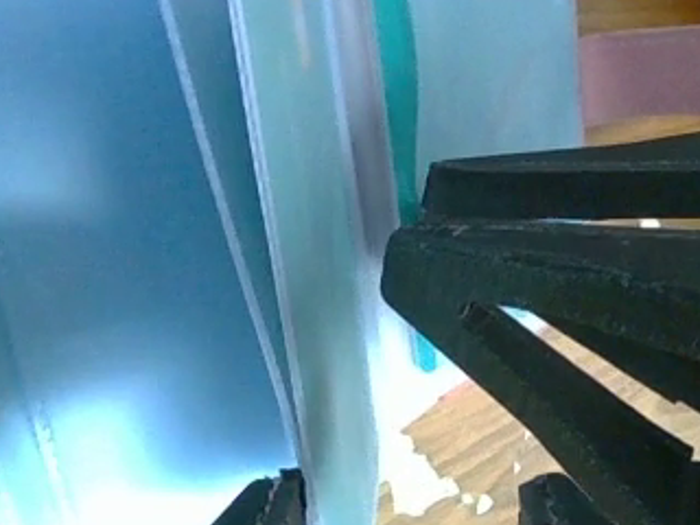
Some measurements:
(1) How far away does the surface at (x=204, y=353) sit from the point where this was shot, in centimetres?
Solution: Somewhere near 12.5 centimetres.
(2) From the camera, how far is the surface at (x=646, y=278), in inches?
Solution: 4.3 inches, roughly.
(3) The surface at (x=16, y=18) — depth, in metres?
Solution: It's roughly 0.100 metres from the lens.
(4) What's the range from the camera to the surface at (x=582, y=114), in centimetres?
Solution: Its depth is about 20.4 centimetres.
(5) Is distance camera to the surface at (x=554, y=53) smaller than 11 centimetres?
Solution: no
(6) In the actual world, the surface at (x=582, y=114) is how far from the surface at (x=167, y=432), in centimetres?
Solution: About 12.9 centimetres.
